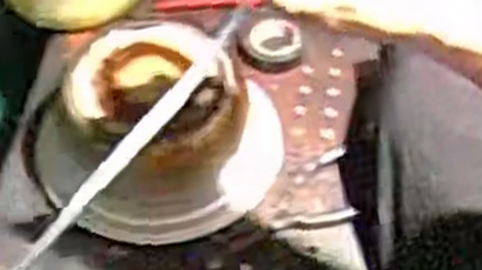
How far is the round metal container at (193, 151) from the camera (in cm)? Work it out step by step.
Opposite edges: (32, 142), (285, 143)
Real size: about 20.7 cm
Apparent size = sqrt((285 - 32)^2 + (143 - 142)^2) = 253 px
Focal length: about 1010 px
Distance = focal length * real size / apparent size = 1010 * 20.7 / 253 = 82.6 cm
